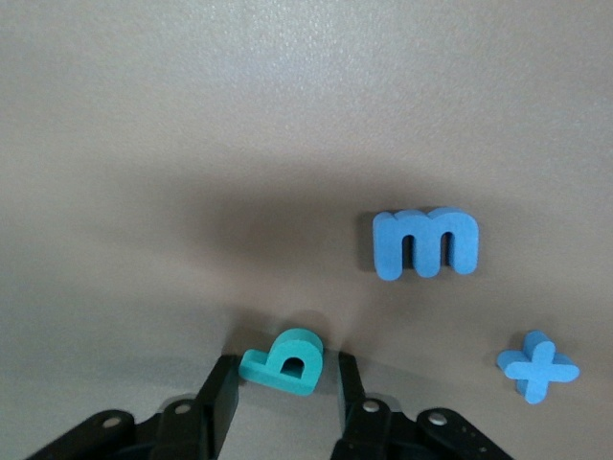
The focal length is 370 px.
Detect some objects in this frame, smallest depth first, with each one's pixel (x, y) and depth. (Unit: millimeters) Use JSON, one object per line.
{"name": "blue foam letter m", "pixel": [389, 230], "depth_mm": 129}
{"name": "blue foam plus sign", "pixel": [538, 364], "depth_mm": 146}

